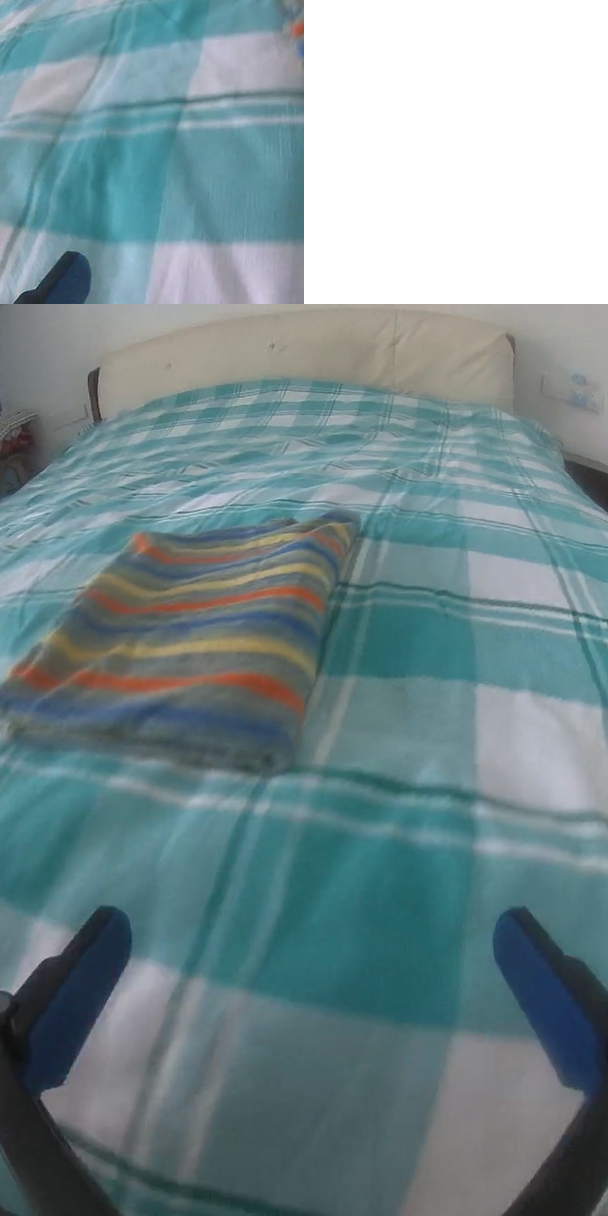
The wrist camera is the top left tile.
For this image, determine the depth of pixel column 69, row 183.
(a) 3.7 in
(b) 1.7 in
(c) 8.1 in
c

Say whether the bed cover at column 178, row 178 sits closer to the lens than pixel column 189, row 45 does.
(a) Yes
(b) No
a

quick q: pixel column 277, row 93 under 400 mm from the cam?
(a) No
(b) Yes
b

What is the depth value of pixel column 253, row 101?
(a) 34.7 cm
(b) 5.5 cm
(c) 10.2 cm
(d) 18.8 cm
d

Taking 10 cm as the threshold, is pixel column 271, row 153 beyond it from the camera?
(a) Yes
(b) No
a

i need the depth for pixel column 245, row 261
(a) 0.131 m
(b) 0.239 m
a

